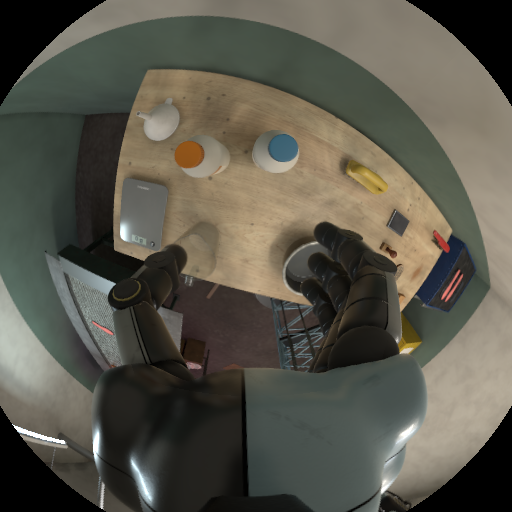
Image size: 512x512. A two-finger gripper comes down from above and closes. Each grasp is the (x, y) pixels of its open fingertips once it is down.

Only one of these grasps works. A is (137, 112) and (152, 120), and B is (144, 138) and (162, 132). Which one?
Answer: A

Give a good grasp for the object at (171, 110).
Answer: [[139, 132], [157, 101]]

